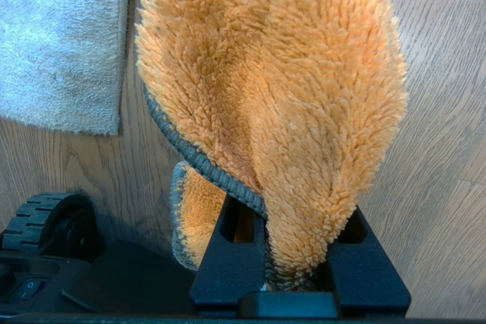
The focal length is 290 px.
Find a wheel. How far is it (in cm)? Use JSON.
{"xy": [49, 206], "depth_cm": 41.5}
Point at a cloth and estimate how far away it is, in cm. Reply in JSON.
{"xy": [47, 44], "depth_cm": 37.5}
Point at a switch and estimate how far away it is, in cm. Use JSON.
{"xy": [31, 285], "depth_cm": 35.0}
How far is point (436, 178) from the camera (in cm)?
47.5
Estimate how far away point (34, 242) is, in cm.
39.0
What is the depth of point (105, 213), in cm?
51.8
